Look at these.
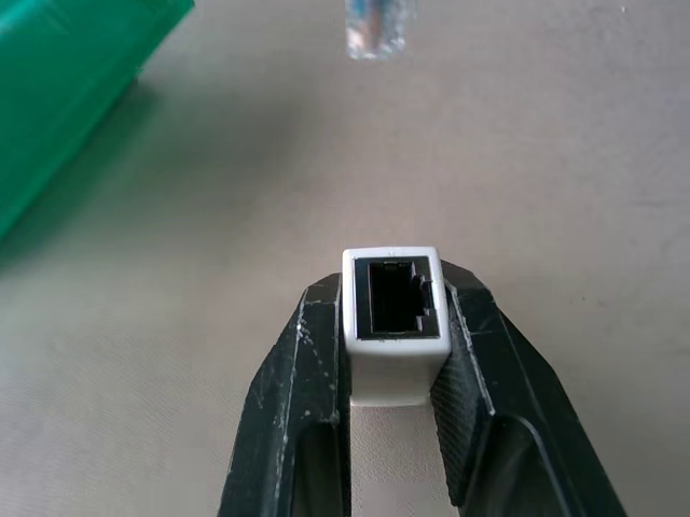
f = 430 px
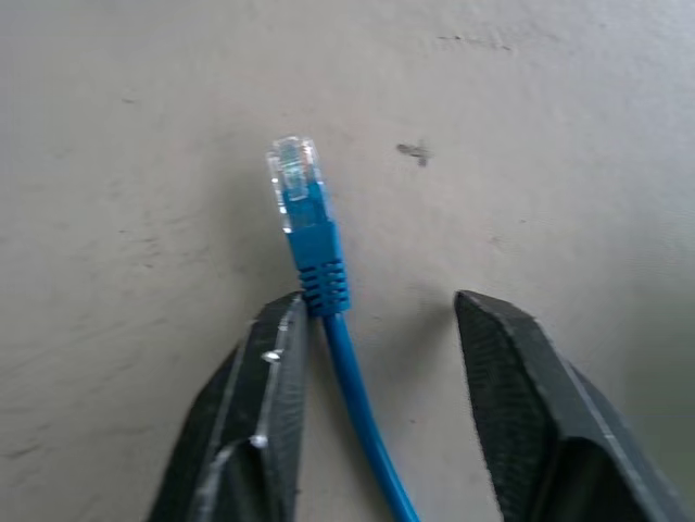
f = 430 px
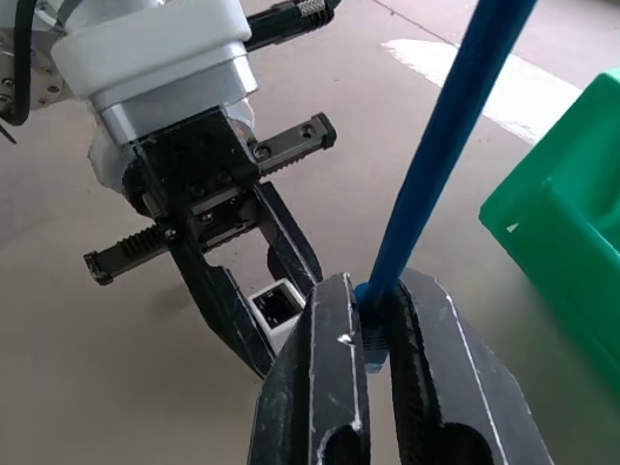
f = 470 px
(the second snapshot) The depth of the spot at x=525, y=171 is 11.5 centimetres.
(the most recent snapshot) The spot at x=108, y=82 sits 13.8 centimetres from the camera.
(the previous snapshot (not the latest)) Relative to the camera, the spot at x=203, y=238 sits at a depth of 10.7 centimetres.
